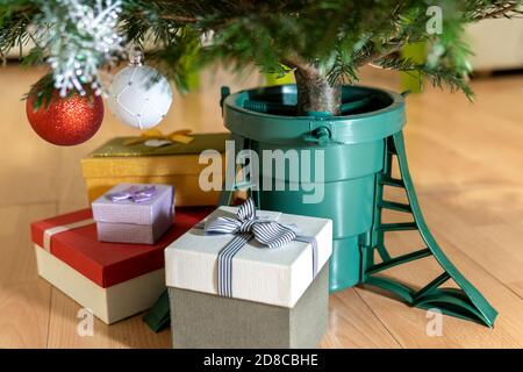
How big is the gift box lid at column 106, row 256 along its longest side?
I'd put the gift box lid at column 106, row 256 at 0.188 m.
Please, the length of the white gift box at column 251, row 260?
Around 0.147 m long.
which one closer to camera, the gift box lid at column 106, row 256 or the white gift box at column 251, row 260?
The white gift box, by the look of it.
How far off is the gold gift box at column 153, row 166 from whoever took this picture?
Around 1.101 m.
